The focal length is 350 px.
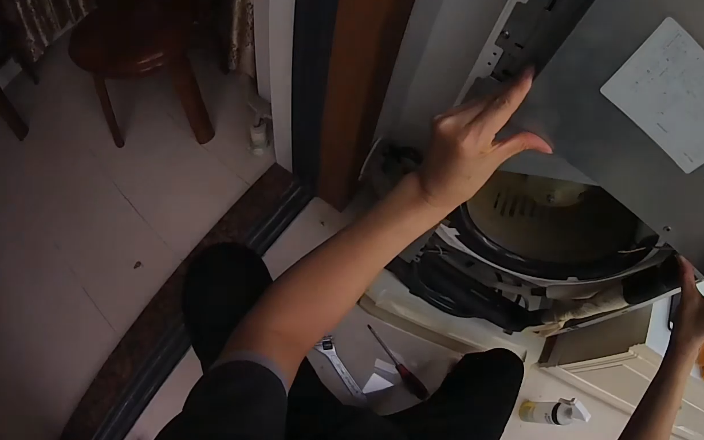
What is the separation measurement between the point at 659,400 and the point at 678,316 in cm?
10.7

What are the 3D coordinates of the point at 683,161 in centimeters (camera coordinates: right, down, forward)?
(27.3, -4.2, 19.3)

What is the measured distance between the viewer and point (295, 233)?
34.76 inches

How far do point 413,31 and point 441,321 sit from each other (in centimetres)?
67.7

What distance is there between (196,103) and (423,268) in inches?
32.51

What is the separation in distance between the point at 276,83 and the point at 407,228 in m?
0.545

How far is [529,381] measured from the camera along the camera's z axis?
2.702 feet

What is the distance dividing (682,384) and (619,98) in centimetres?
35.5

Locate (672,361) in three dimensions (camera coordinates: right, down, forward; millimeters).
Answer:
(359, 182, 257)

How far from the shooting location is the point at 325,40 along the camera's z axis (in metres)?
0.518

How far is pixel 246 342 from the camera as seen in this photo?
11.51 inches

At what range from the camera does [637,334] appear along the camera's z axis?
0.497m

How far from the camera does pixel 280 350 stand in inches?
11.67

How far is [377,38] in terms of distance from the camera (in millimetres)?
463

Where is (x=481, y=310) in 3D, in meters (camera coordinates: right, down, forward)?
(0.309, 0.226, 0.800)

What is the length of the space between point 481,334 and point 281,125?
71.9 centimetres

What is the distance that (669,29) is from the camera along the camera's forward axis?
0.439 ft

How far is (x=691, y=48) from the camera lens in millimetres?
131
